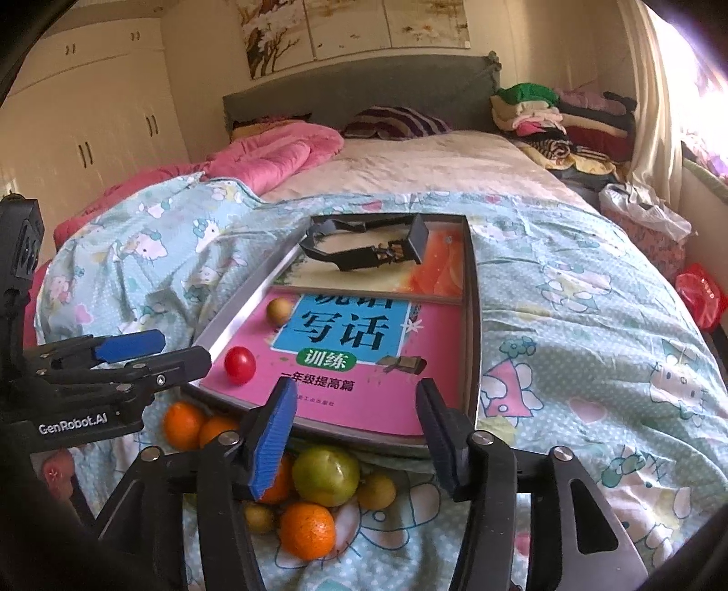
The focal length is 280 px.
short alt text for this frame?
Gripper over fruit and a tray on a bed

Which has the larger depth value, the book near column 254, row 326 or the spot at pixel column 149, row 365?
book near column 254, row 326

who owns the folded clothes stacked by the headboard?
Can't tell from the photo who owns them.

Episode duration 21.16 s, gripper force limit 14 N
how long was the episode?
21.16 s

Can you tell how far the spot at pixel column 443, row 163 is from the camera (inches)?
28.2

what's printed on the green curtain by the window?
The curtain at the window is a pale cream, not green, and looks plain.

